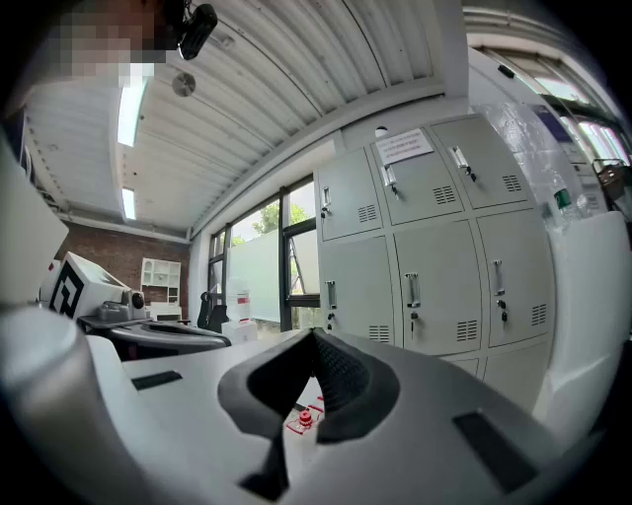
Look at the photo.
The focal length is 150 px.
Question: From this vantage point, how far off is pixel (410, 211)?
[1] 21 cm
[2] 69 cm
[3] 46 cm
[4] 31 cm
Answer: 3

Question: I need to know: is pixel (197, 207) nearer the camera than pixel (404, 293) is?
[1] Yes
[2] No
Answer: 2

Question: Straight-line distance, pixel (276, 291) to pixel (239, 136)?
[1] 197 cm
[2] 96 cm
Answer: 1

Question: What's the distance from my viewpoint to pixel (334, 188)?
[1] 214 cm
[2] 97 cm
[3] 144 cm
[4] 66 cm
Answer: 4

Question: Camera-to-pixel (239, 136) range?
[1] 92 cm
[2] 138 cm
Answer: 2

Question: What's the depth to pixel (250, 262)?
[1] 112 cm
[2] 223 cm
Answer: 2

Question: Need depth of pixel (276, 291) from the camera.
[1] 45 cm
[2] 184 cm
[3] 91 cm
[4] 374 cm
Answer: 2

